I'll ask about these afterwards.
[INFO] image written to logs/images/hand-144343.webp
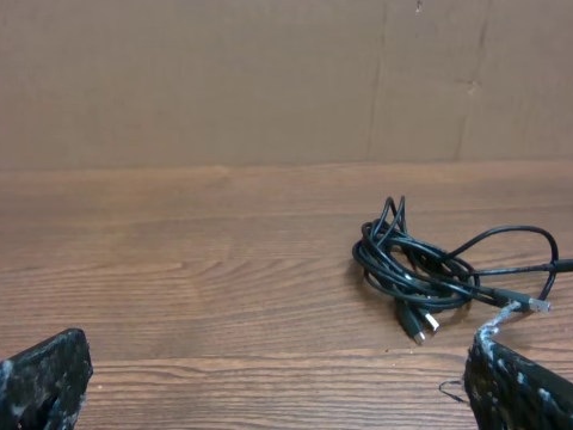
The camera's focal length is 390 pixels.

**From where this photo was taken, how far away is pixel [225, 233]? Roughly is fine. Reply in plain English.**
The z-distance from the camera to pixel [225, 233] is 45 centimetres.

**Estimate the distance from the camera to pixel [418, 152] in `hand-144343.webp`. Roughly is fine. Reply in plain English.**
From the lens, pixel [418, 152] in `hand-144343.webp` is about 62 centimetres away.

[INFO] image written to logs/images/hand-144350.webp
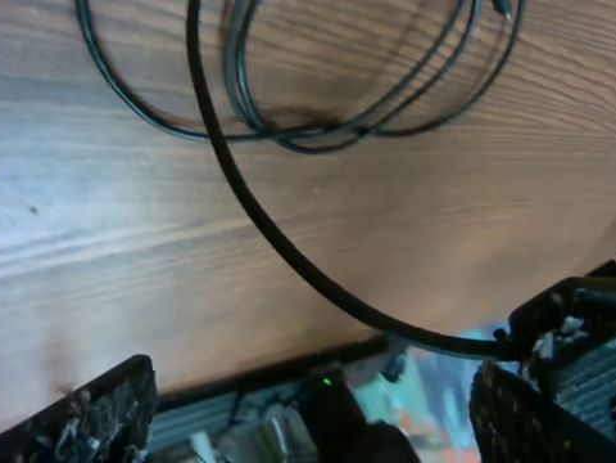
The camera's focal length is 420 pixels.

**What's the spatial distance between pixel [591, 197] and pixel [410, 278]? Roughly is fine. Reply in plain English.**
Straight-line distance, pixel [591, 197] to pixel [410, 278]: 32 centimetres.

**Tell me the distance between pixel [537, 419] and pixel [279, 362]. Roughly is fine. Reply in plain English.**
The Euclidean distance from pixel [537, 419] to pixel [279, 362] measures 41 centimetres.

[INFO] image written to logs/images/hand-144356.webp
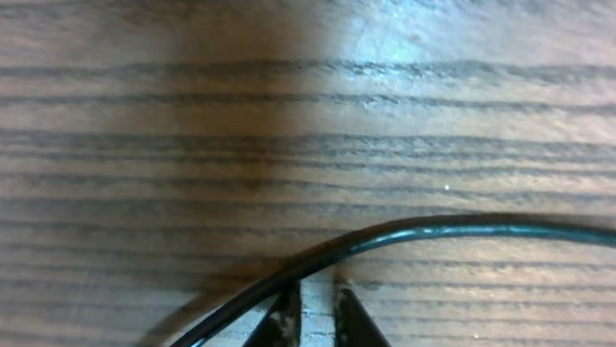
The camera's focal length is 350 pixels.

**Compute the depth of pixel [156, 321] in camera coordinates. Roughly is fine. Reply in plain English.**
In camera coordinates, pixel [156, 321] has a depth of 9 centimetres.

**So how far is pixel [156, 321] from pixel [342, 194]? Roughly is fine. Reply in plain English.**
The distance of pixel [156, 321] from pixel [342, 194] is about 6 centimetres.

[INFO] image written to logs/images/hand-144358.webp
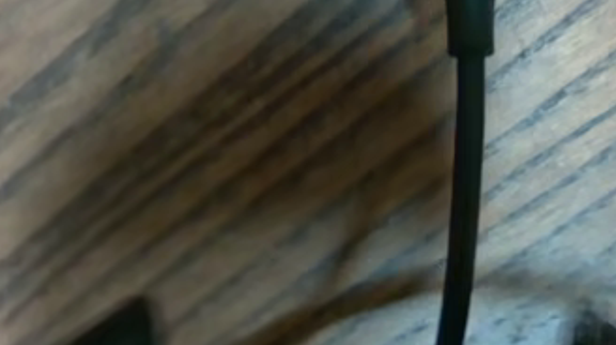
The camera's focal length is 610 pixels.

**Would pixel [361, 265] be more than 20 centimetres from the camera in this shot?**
No.

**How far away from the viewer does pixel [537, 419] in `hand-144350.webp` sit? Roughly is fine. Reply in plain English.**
Pixel [537, 419] in `hand-144350.webp` lies at roughly 7 centimetres from the camera.

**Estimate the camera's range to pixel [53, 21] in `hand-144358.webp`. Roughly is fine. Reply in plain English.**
Pixel [53, 21] in `hand-144358.webp` lies at roughly 11 centimetres from the camera.

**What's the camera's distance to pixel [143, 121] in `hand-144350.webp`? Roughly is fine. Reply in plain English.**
The z-distance from the camera to pixel [143, 121] in `hand-144350.webp` is 23 centimetres.

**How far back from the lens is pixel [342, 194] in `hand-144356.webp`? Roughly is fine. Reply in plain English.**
Pixel [342, 194] in `hand-144356.webp` appears at a camera distance of 9 centimetres.

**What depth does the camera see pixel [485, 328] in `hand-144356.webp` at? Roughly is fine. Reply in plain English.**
The photo places pixel [485, 328] in `hand-144356.webp` at a depth of 10 centimetres.

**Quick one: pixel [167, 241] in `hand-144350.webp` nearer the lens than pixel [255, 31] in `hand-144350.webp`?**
No.

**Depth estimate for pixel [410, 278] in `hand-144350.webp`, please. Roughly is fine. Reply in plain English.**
The distance from the camera to pixel [410, 278] in `hand-144350.webp` is 48 centimetres.

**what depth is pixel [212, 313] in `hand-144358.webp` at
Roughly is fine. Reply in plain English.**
From the lens, pixel [212, 313] in `hand-144358.webp` is about 12 centimetres away.

